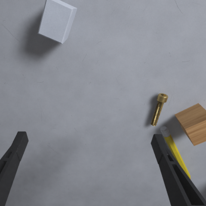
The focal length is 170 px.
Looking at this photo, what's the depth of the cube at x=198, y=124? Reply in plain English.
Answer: Depth: 217 mm.
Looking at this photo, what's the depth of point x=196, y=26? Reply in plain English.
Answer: About 194 mm from the camera.
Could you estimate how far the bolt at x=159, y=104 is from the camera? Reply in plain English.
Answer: Somewhere near 229 mm.
